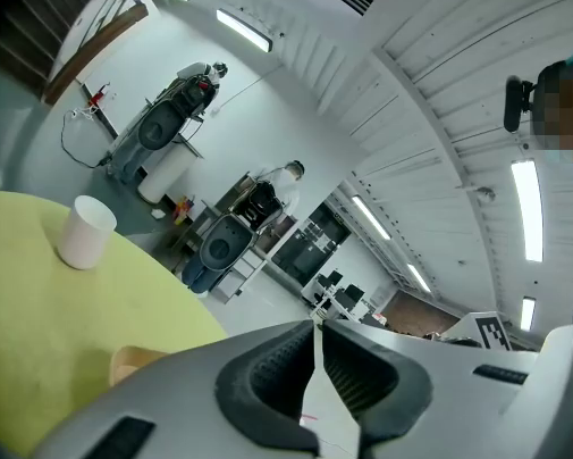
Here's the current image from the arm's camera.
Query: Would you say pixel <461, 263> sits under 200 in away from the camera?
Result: yes
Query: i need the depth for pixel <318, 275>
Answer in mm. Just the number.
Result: 4283
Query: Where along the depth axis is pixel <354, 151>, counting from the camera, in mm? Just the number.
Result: 2307
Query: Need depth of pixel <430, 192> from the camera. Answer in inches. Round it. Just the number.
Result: 72
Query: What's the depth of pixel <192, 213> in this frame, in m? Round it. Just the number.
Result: 1.95
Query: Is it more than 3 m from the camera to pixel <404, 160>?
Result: no
